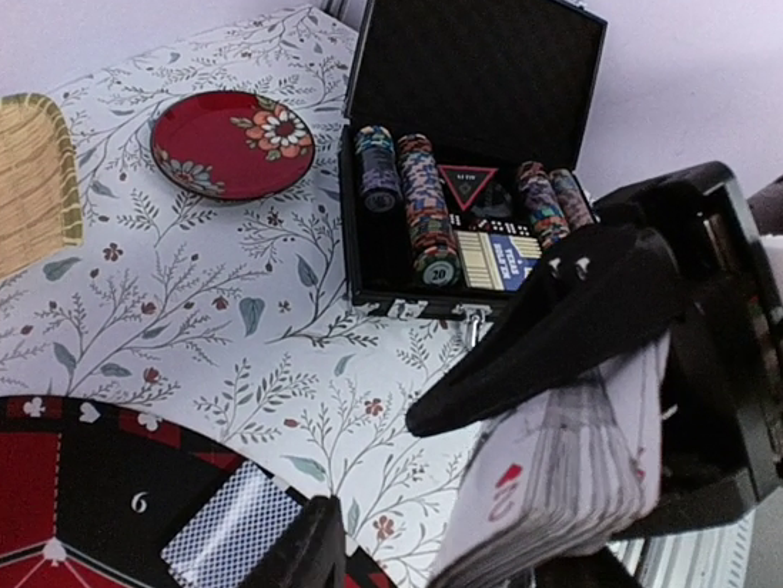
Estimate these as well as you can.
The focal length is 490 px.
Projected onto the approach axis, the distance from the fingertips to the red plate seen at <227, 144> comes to 37.0 cm.
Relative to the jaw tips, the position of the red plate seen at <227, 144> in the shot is higher.
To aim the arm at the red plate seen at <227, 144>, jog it 20.1 cm left and 1.3 cm up.
